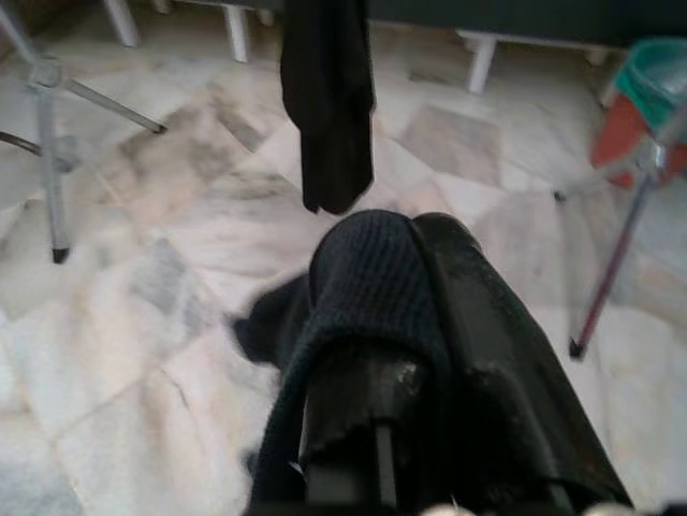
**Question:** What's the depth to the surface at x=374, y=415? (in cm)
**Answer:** 8.2

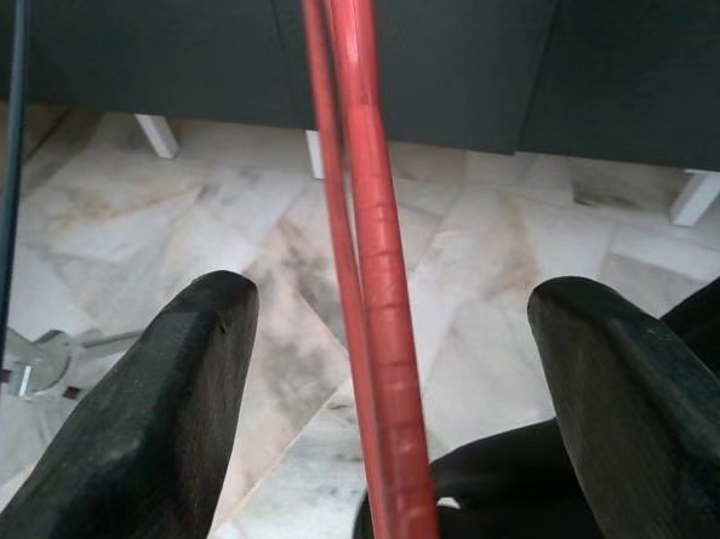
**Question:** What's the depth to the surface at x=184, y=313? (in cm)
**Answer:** 7.5

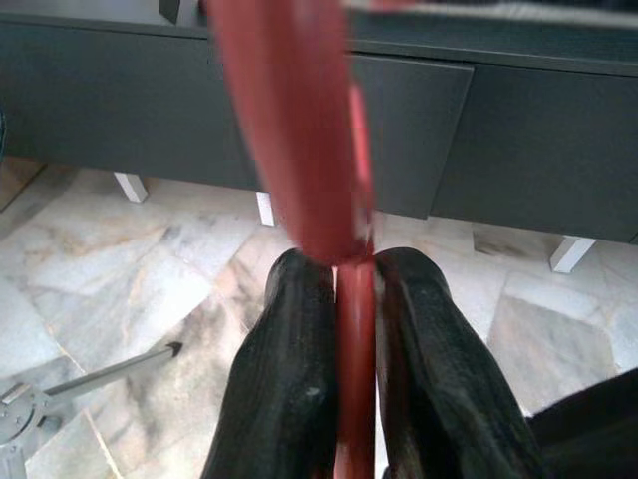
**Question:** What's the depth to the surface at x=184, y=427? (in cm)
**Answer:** 75.4

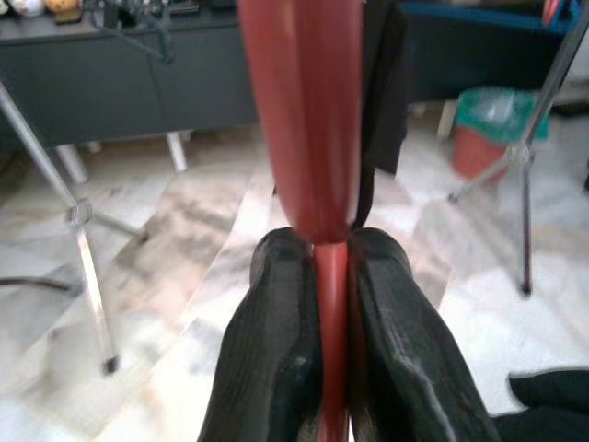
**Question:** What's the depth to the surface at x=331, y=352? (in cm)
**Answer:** 7.4

